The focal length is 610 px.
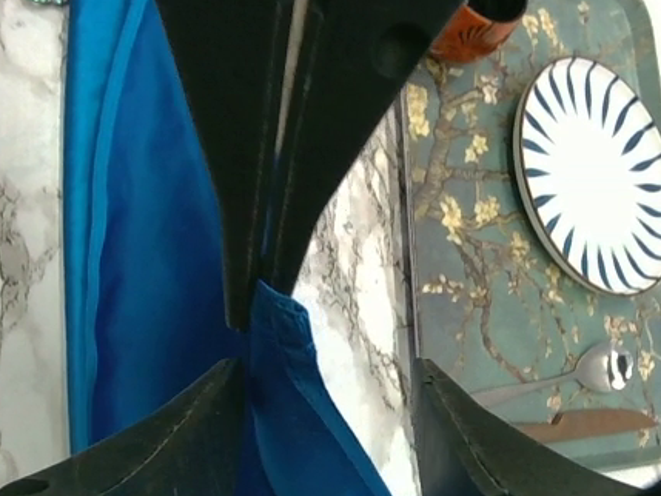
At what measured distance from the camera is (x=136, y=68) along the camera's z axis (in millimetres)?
336

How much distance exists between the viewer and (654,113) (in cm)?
57.1

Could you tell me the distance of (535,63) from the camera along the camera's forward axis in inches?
20.04

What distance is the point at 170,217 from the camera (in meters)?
0.325

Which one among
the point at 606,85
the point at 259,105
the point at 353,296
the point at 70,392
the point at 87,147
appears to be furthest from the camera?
the point at 606,85

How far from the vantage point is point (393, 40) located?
91 millimetres

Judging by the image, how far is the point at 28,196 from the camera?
30.2 centimetres

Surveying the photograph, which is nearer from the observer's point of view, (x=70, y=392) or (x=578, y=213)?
(x=70, y=392)

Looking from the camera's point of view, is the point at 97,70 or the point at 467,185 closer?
the point at 97,70

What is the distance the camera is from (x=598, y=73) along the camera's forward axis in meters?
0.523

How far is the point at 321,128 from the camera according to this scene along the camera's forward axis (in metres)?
0.102

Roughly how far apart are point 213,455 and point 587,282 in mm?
407

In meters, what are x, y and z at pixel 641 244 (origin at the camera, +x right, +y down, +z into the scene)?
(0.269, -0.003, 0.513)

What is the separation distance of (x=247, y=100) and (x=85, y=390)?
9.27 inches

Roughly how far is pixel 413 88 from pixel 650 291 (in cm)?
28.3

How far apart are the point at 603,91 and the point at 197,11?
52.1 cm

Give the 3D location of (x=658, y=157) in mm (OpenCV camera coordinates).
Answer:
(299, -82, 545)

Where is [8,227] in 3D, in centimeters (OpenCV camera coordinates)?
(-15.4, -1.0, 29.4)

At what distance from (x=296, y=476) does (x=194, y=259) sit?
0.187 meters

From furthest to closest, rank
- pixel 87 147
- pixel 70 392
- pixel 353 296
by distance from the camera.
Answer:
pixel 353 296 → pixel 87 147 → pixel 70 392

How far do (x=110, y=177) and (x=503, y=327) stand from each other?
276 millimetres

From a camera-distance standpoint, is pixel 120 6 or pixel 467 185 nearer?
pixel 120 6

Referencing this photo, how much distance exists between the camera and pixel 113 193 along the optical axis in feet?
1.046
